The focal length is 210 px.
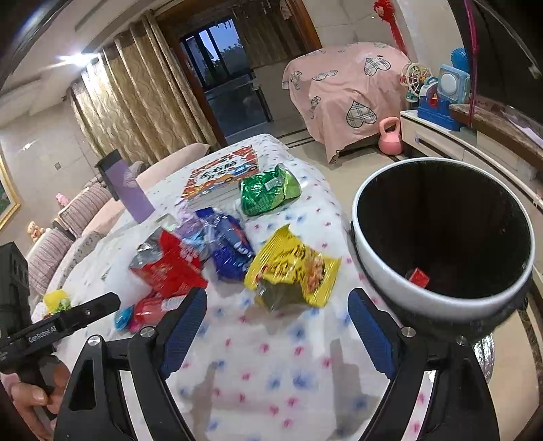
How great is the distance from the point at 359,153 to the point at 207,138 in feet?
5.169

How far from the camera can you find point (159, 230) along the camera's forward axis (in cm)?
18.2

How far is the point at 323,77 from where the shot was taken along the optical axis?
1211mm

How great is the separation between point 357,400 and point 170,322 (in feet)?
0.396

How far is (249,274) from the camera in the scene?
0.159m

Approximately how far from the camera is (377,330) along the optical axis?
7.3cm

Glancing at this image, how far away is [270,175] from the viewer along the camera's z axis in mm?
303

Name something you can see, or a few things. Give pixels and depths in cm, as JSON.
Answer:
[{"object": "blue wrapper", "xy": [227, 244], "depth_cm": 20.1}, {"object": "green wrapper", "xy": [268, 190], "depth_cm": 27.4}, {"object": "red bag", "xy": [170, 265], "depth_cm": 17.6}, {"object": "round bin", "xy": [373, 265], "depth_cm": 14.1}, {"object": "red scrap", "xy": [419, 276], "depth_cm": 25.3}, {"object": "yellow snack packet", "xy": [295, 268], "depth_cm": 14.0}]

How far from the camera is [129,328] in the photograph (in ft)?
0.648

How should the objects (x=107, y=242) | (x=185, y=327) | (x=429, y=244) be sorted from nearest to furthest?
(x=185, y=327)
(x=429, y=244)
(x=107, y=242)

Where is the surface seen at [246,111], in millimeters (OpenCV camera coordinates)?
(-517, -2095, 3166)

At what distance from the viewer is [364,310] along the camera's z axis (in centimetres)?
8.9

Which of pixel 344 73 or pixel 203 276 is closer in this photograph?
pixel 203 276

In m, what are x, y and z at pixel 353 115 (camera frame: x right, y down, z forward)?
(0.490, -0.744, 1.108)

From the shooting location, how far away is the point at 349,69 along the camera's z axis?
1080 millimetres

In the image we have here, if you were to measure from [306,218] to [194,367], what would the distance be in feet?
0.648

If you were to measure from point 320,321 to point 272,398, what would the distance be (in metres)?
0.070
